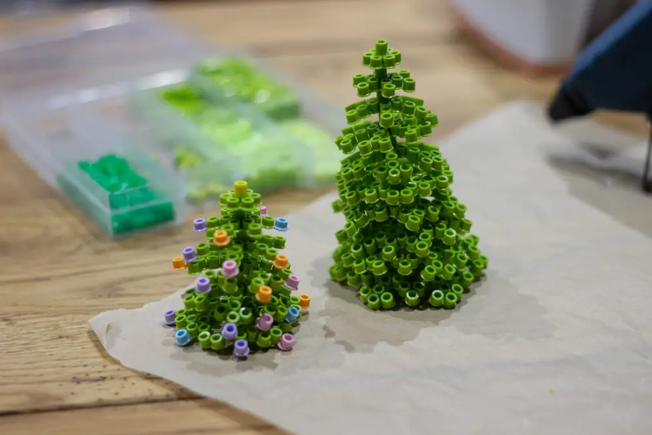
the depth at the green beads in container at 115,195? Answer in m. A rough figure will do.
0.42 meters.

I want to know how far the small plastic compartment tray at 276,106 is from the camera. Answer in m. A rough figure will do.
0.49 meters.

